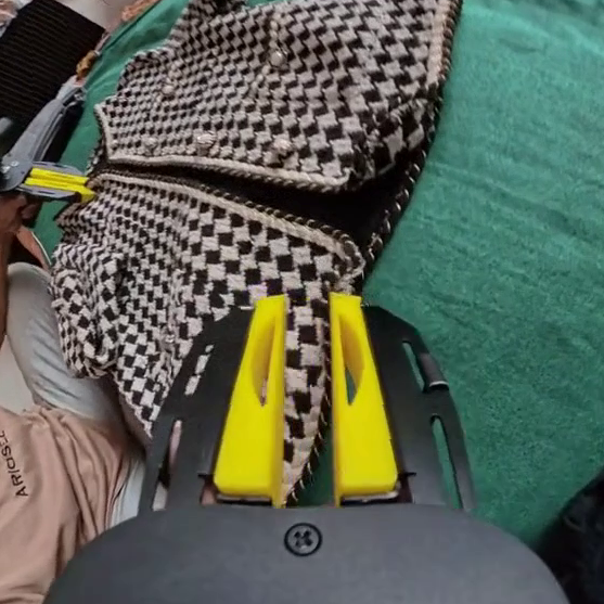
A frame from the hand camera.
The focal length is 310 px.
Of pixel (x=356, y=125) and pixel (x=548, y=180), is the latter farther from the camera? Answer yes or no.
no

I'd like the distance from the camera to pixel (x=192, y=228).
about 343 millimeters

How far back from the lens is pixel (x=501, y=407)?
about 196 millimeters

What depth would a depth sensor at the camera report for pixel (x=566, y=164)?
about 179 millimeters

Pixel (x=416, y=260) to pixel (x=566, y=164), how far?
about 159 millimeters

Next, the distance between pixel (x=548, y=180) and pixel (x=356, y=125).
about 177 millimeters

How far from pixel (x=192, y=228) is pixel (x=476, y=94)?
about 332 millimeters

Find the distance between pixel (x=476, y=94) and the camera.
about 216 millimeters

